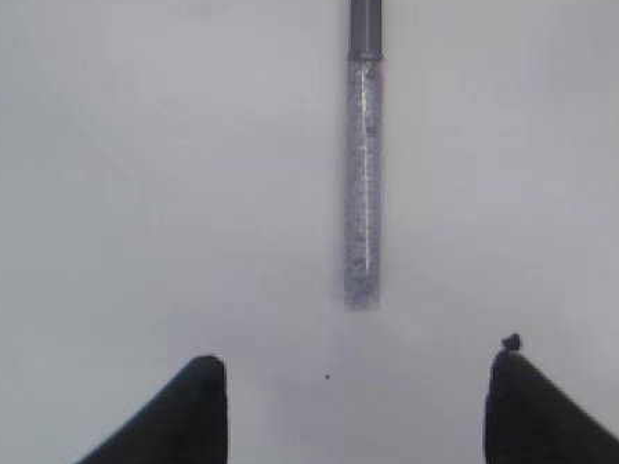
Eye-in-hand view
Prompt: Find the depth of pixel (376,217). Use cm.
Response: 26.3 cm

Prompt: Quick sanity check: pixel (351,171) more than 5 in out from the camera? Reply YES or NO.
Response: YES

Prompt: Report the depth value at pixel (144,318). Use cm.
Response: 27.4 cm

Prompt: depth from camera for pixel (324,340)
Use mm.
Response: 277 mm

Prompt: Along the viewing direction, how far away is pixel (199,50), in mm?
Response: 261 mm

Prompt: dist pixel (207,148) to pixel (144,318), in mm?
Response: 72 mm

